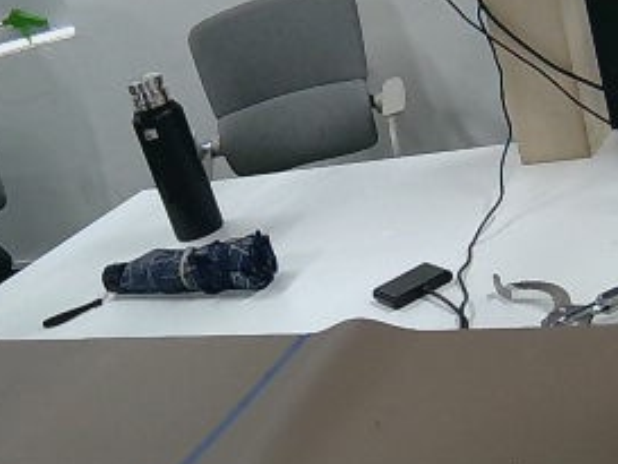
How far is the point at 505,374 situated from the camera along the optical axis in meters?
0.70

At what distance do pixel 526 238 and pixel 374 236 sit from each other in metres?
0.24

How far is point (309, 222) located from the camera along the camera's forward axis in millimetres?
1487

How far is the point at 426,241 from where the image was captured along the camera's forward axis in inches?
49.95

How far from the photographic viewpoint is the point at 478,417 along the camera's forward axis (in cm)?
66.3

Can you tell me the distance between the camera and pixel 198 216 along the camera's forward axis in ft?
4.72

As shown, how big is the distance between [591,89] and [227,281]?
1.663 ft

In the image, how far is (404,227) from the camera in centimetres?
134.3

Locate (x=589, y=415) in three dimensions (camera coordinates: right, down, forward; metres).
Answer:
(0.170, 0.111, 0.622)

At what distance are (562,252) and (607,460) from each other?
548mm

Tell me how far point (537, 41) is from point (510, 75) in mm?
53

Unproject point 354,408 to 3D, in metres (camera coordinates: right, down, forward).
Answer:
(0.032, 0.125, 0.733)

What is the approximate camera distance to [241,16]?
2.71 m

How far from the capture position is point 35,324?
4.639 ft

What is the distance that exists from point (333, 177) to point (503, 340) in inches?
36.68

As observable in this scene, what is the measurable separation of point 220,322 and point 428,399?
583 mm

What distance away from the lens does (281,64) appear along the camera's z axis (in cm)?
268.5

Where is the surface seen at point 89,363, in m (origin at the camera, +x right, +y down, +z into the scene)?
(-0.206, 0.124, 0.988)
